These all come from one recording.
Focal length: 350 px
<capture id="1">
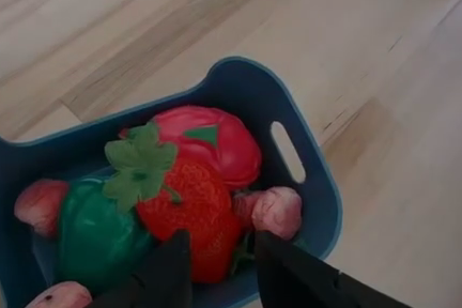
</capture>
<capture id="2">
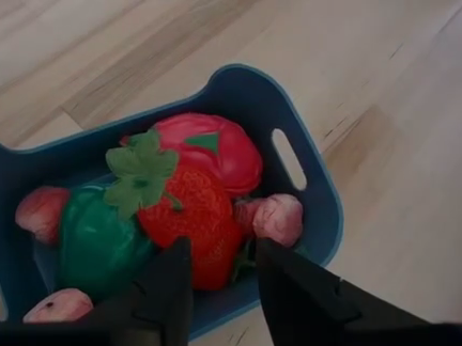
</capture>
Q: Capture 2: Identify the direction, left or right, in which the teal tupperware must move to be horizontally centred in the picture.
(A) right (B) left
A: B
